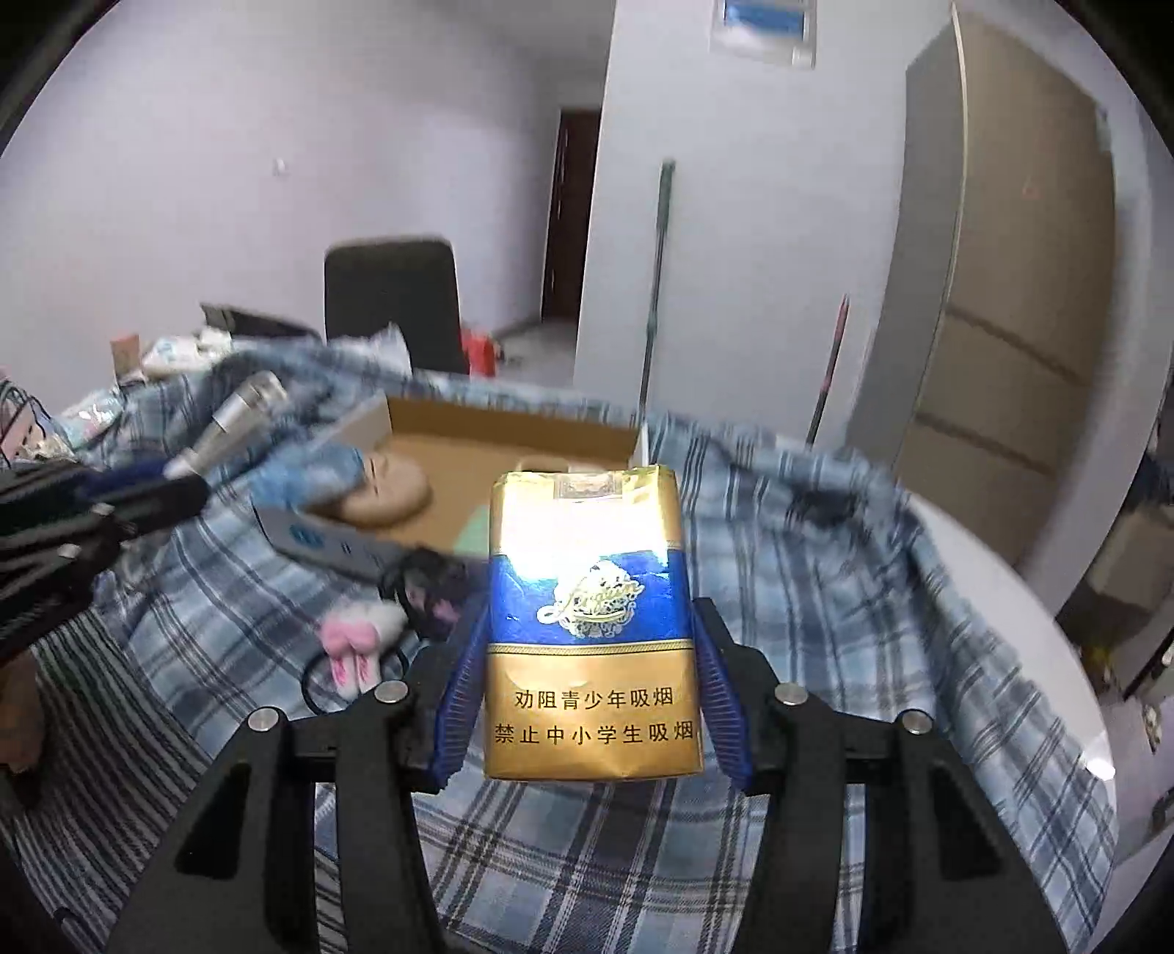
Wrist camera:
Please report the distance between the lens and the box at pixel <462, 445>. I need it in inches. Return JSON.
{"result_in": 15.3}
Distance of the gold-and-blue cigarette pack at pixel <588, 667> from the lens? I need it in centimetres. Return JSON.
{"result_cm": 10.1}
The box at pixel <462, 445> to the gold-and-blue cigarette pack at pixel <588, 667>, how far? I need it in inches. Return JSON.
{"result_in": 12.5}
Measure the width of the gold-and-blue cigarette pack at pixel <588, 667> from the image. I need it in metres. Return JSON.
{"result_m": 0.049}
